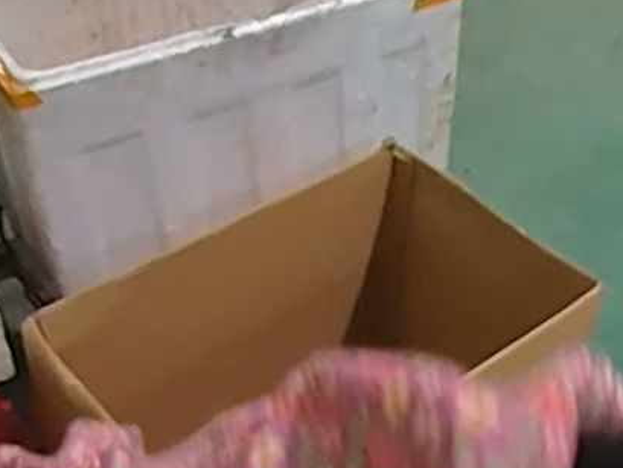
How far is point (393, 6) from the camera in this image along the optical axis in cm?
135.1

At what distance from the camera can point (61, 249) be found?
53.38 inches

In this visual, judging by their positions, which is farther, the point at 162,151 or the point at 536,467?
the point at 162,151

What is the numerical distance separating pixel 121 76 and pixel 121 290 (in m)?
0.263

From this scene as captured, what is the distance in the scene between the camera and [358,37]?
4.435 ft

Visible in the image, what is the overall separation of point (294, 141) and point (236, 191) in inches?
4.30

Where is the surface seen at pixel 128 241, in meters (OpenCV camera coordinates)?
(-0.251, 0.011, 1.372)

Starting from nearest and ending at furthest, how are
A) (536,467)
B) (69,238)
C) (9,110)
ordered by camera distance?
1. (536,467)
2. (9,110)
3. (69,238)

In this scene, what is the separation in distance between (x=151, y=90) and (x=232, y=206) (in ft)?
0.791

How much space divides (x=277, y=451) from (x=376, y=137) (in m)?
1.256

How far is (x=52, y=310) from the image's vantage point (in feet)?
4.006

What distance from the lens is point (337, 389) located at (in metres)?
0.236

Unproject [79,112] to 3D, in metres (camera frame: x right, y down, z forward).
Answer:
(-0.279, -0.147, 1.219)

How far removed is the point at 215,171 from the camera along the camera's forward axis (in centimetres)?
137.2

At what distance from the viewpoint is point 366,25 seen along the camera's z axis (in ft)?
4.414

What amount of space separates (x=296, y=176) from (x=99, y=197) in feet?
0.944

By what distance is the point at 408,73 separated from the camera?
1.427 m

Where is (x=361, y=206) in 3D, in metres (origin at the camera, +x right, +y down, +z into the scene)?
(0.073, -0.039, 1.405)

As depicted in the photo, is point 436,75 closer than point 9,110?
No

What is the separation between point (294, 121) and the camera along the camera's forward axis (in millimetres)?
1384

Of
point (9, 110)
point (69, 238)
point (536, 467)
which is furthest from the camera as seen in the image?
point (69, 238)

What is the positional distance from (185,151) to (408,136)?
362 millimetres
